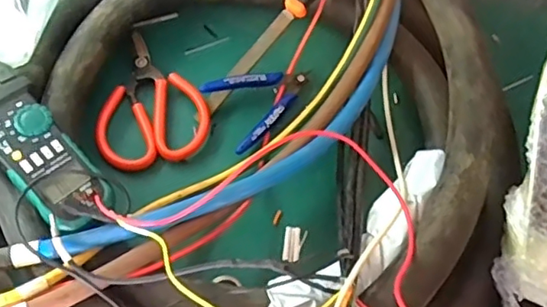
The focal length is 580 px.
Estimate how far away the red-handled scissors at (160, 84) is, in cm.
61.0
